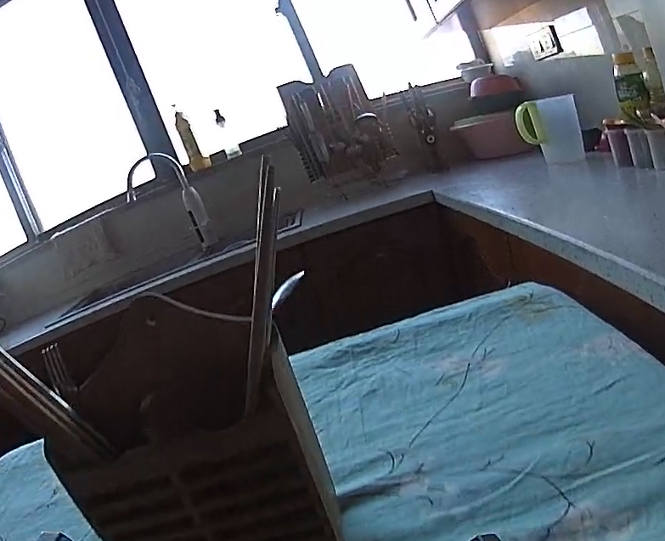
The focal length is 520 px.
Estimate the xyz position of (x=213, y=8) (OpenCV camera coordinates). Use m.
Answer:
(-0.416, -1.054, 1.840)

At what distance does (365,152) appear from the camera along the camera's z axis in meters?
1.61

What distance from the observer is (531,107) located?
1125mm

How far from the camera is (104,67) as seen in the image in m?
1.86

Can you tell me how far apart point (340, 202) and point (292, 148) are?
333mm

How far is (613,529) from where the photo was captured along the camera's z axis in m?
0.23

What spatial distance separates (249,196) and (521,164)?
89.5 centimetres

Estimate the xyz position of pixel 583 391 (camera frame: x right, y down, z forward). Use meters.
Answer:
(0.201, 0.084, 0.373)

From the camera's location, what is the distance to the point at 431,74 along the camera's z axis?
1.90 meters

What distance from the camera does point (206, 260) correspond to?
133.1 cm

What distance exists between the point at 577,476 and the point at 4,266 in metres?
2.10

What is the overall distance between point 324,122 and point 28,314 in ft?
4.39

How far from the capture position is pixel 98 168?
194.7 cm

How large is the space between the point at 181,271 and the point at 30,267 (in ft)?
2.99

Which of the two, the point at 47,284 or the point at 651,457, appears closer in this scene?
the point at 651,457

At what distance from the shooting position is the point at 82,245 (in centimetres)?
179.1

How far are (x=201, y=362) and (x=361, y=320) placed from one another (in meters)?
1.05

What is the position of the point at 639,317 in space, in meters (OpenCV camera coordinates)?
(0.308, 0.028, 0.459)

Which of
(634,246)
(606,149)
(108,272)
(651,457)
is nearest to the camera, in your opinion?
(651,457)

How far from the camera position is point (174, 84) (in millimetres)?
1886

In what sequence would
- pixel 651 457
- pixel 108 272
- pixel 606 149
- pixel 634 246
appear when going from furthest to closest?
pixel 108 272, pixel 606 149, pixel 634 246, pixel 651 457

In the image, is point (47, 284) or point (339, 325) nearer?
point (339, 325)

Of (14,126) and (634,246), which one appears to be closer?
(634,246)
